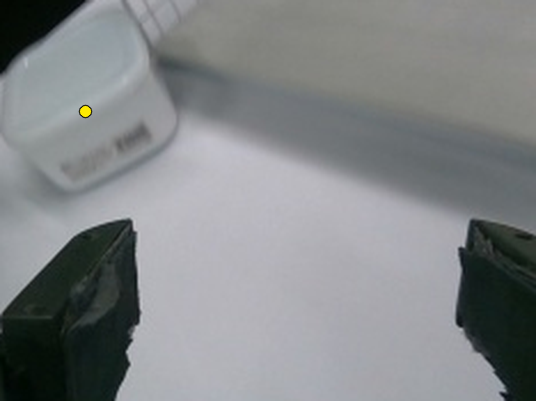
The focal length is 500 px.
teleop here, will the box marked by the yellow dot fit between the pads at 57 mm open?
Nope.
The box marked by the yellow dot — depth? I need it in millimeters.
319
